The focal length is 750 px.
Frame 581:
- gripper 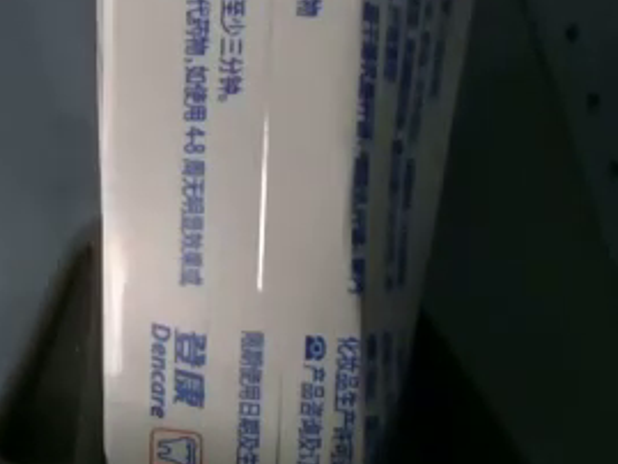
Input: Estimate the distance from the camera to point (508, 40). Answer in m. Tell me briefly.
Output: Measured from the camera, point (508, 40) is 0.29 m away.
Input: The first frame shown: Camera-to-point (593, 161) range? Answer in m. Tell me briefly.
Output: The camera sees point (593, 161) at a depth of 0.28 m.
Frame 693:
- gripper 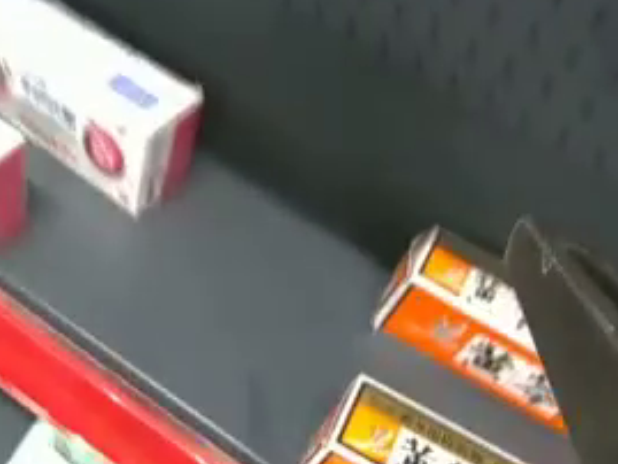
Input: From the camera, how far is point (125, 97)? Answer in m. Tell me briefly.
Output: The image puts point (125, 97) at a depth of 0.34 m.
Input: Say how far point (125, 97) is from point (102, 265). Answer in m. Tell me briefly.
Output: As the crow flies, point (125, 97) to point (102, 265) is 0.08 m.
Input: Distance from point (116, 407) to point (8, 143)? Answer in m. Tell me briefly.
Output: Going straight from point (8, 143) to point (116, 407) covers 0.12 m.
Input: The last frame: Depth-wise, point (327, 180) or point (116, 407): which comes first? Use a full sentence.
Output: For point (327, 180) versus point (116, 407), closer to the camera is point (116, 407).
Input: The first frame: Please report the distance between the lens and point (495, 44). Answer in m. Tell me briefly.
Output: The distance from the camera to point (495, 44) is 0.29 m.
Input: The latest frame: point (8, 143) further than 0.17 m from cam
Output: Yes.
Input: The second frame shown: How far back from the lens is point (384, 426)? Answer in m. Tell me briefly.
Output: In camera coordinates, point (384, 426) has a depth of 0.29 m.
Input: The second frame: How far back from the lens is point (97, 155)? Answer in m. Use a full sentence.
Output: Seen from the camera, point (97, 155) lies at a depth of 0.36 m.
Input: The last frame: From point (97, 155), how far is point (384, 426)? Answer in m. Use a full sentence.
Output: The real-world distance between point (97, 155) and point (384, 426) is approximately 0.18 m.
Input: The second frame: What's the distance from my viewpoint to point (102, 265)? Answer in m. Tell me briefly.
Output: From the lens, point (102, 265) is about 0.35 m away.
